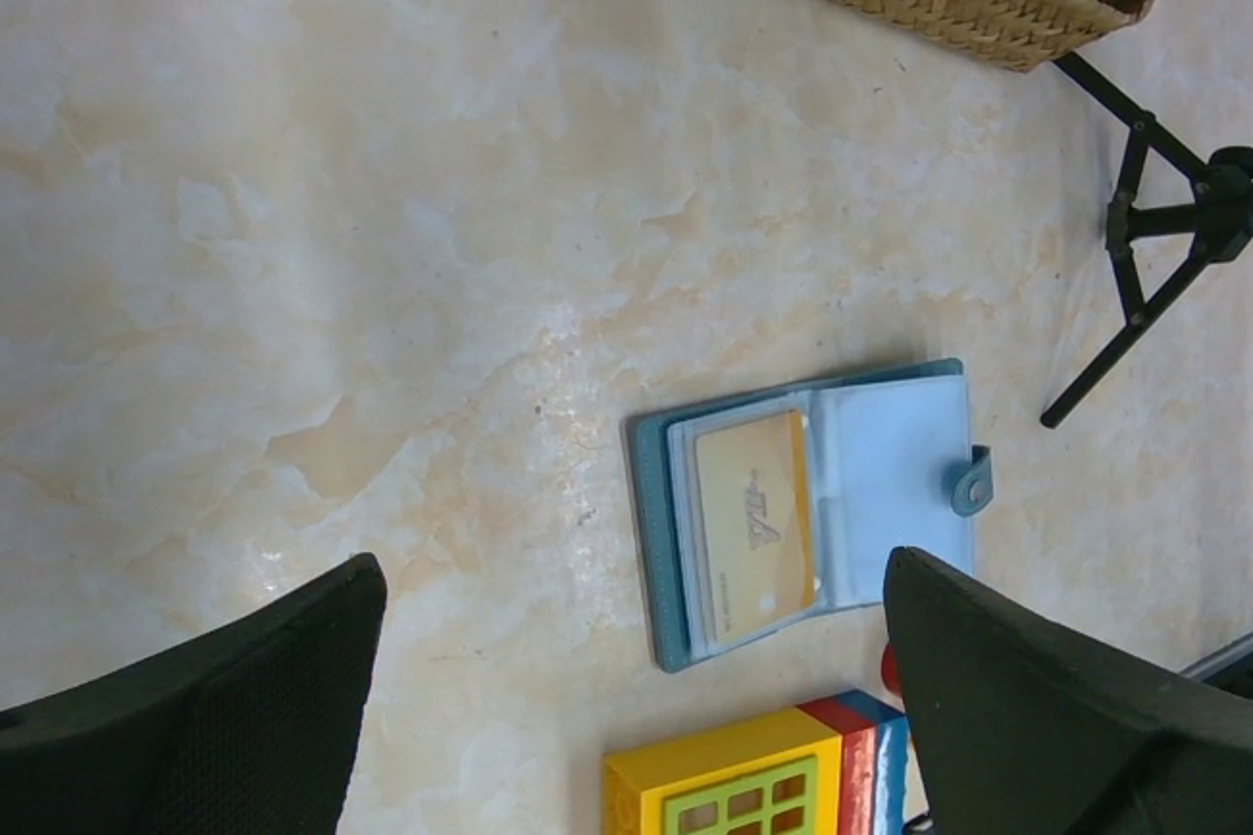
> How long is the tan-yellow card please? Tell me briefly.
Probably 8.5 centimeters.
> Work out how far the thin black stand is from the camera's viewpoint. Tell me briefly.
I'd estimate 36.8 centimeters.
